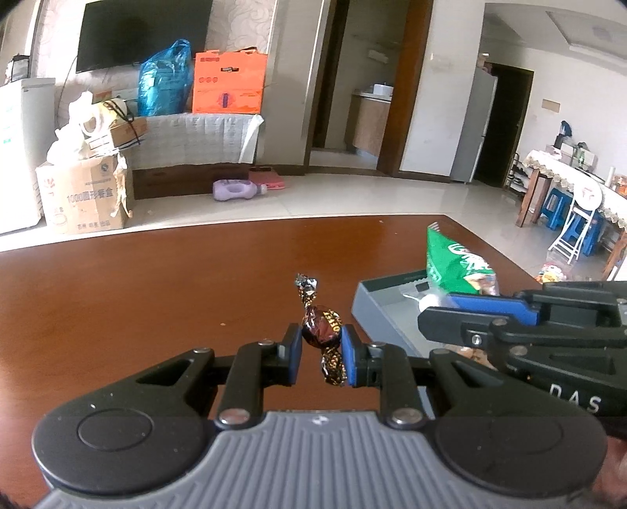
Question: Depth estimate for the surface at (338, 49), please. (Unit: feet) Number only.
Answer: 10.1

Question: Depth estimate for the brown table at (156, 282), please. (Unit: feet) Number only.
Answer: 1.0

Question: Depth estimate for the surface at (264, 231), please. (Unit: feet) Number only.
Answer: 1.4

Question: Depth estimate for the surface at (80, 235), please. (Unit: feet) Number only.
Answer: 3.7

Question: Depth estimate for the surface at (529, 96), please. (Unit: feet) Number only.
Answer: 11.4

Question: Depth estimate for the surface at (497, 229), please. (Unit: feet) Number only.
Answer: 7.4

Question: In this image, which is closer: the surface at (465, 168) or the surface at (275, 156)?
Answer: surface at (275, 156)

